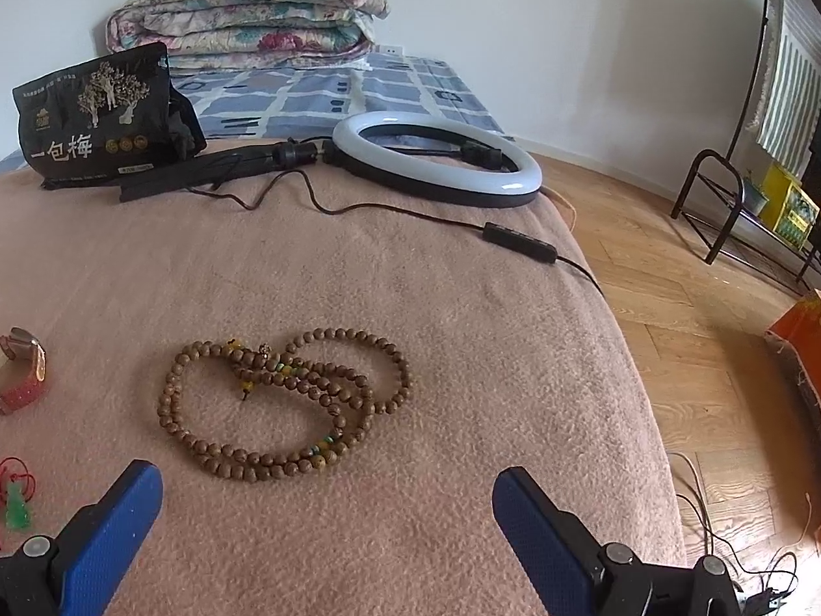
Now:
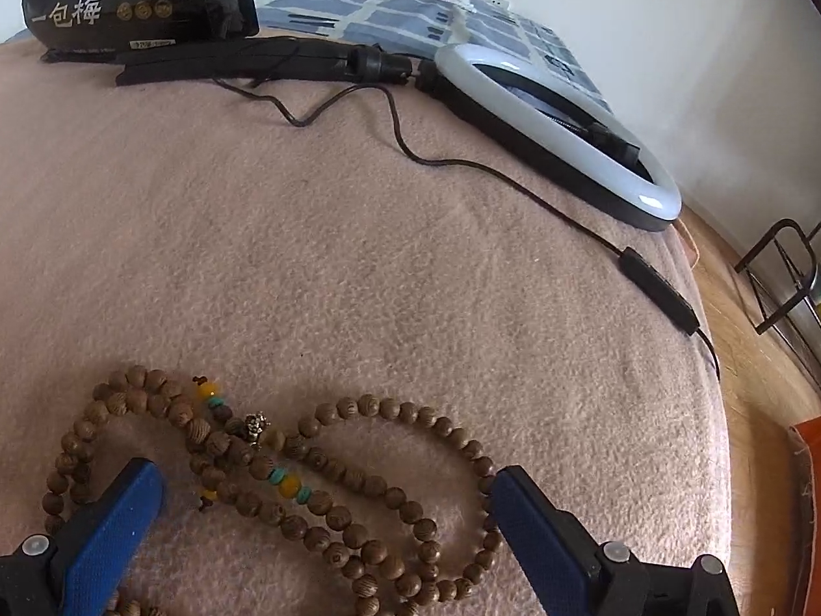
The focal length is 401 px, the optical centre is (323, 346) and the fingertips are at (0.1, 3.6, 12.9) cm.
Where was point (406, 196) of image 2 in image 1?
[324, 235]
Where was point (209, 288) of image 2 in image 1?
[224, 304]
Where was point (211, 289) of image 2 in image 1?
[226, 305]
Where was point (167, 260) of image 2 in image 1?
[197, 297]
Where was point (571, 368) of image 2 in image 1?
[441, 299]
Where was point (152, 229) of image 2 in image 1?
[182, 284]
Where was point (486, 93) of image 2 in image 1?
[368, 153]
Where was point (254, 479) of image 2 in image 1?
[269, 376]
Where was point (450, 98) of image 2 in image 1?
[346, 163]
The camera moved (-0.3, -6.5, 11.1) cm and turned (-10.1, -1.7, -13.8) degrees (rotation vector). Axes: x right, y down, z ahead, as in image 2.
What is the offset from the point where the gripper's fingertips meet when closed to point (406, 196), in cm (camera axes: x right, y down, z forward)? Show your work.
Same point in image 1: (324, 235)
Lens distortion: too large to triangulate
Depth ~ 17.9 cm
Right of the camera ~ 4.0 cm
Down from the camera ~ -7.2 cm
From the fingertips = (right, down, depth) - fingertips = (4.0, -7.2, 17.9) - (0.1, 3.6, 12.9) = (3.9, -10.8, 5.0) cm
Between the fingers? no
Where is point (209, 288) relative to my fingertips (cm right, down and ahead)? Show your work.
Same point in image 1: (224, 304)
Lens distortion: small
With the camera's turn undone = (224, 304) rotated by (10.1, 1.7, 13.8) degrees = (255, 209)
Parallax in y = 209 - 288 = -79 px
Pixels from centre = 209 - 346 = -137 px
Depth = (focal length * move down - pixels from centre * move ahead) / parallax = (401 * (-6.5) - (-137) * 11.1) / (-79) = (-2606.5 - (-1520.7)) / (-79) = -1085.8 / (-79) = 13.7 cm
Right of the camera ~ -4.1 cm
Down from the camera ~ -2.1 cm
From the fingertips = (right, down, depth) - fingertips = (-4.1, -2.1, 13.7) - (0.1, 3.6, 12.9) = (-4.2, -5.7, 0.8) cm
Between the fingers? no
